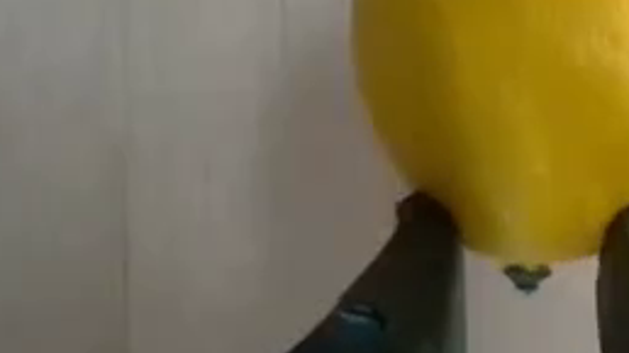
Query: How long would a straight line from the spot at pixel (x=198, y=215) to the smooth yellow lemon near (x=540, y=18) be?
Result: 3.0 inches.
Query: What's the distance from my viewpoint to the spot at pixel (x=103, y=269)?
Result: 5.5 inches.
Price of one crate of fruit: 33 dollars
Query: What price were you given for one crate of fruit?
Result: 33 dollars
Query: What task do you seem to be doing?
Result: Gripping a yellow fruit.
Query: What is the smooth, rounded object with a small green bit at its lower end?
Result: It looks like a lemon.
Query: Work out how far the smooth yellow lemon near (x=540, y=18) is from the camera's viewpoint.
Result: 3.6 inches.
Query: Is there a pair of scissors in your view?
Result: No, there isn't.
